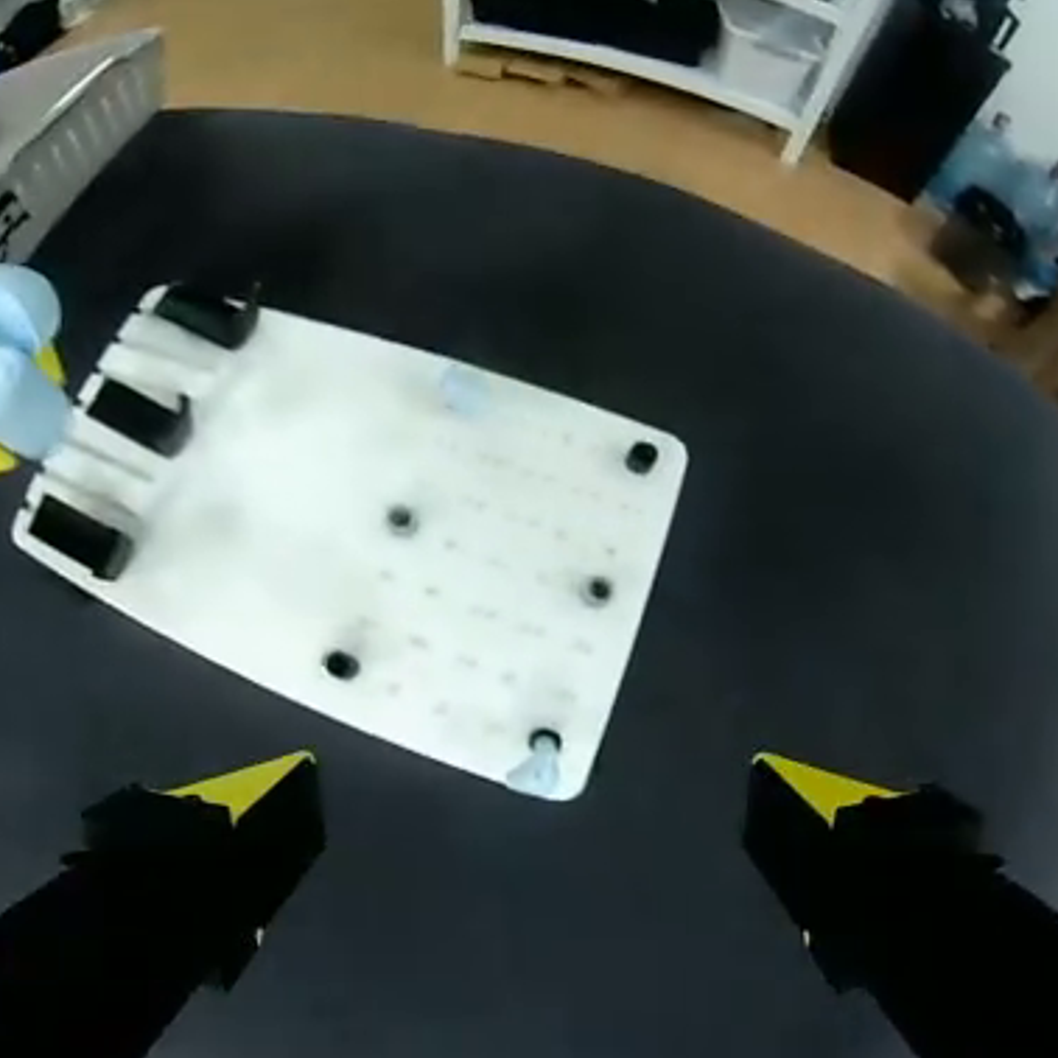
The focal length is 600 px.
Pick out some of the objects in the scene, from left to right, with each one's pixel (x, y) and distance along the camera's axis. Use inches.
- white board: [432, 555]; 9.0 in
- light blue plastic part: [538, 771]; 8.1 in
- white shelf: [701, 82]; 51.4 in
- black bag: [981, 242]; 47.9 in

